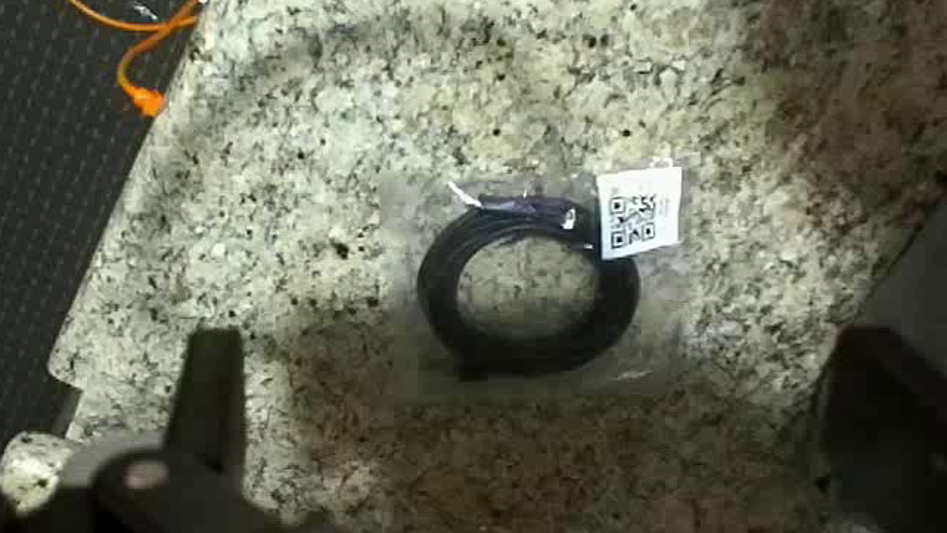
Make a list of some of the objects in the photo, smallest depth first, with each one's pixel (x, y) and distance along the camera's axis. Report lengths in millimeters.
1. clear plastic bag: [530, 285], 678 mm
2. black coiled cable: [477, 355], 685 mm

